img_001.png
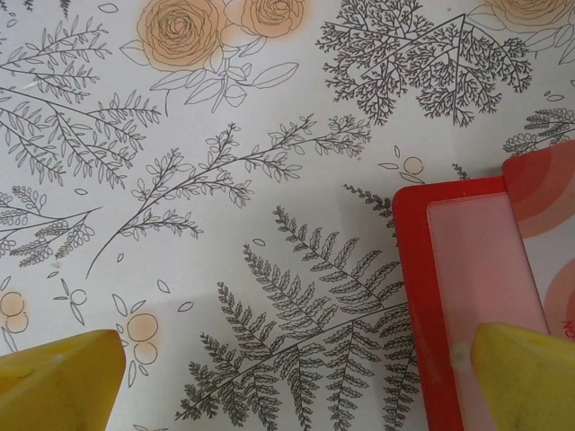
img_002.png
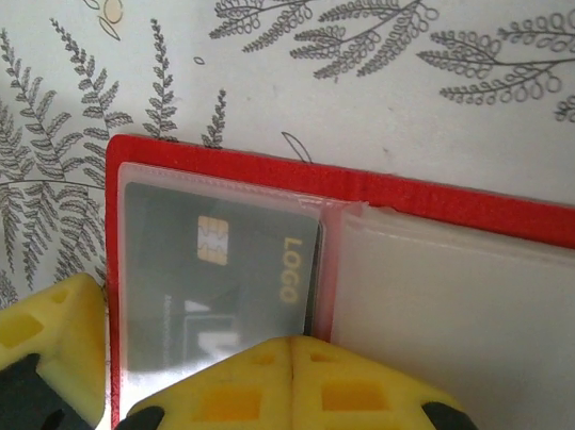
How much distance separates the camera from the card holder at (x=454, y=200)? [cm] approx. 7.5 cm
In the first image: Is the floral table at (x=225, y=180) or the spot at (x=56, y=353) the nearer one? the spot at (x=56, y=353)
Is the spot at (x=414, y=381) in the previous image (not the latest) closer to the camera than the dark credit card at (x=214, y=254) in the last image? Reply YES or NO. NO
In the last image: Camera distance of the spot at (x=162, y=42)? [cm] approx. 10.4 cm
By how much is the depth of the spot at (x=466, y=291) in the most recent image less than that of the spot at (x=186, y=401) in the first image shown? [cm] 6.0 cm
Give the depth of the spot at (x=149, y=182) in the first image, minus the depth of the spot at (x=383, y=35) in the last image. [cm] 6.9 cm
